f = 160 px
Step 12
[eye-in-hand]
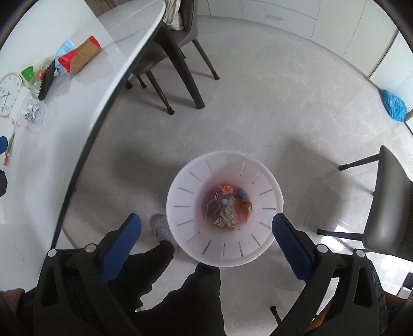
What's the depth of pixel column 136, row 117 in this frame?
1047 mm
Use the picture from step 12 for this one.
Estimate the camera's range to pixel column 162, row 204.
883 mm
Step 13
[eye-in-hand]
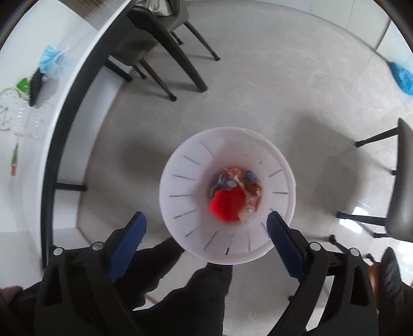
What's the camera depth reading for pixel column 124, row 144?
1013 mm
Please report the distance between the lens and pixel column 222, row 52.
890 mm
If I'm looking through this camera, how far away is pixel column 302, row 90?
729 mm
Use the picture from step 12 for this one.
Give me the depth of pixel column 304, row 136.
836 mm
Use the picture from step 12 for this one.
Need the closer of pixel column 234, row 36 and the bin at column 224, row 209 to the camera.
the bin at column 224, row 209
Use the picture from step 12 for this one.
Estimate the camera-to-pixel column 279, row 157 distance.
836 mm
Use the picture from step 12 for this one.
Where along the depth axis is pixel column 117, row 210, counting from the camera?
922 mm
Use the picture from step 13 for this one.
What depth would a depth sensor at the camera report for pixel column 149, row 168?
930 mm
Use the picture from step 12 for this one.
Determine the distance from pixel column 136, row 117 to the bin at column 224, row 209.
930 mm
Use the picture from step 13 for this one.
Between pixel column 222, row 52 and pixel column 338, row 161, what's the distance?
1014 mm
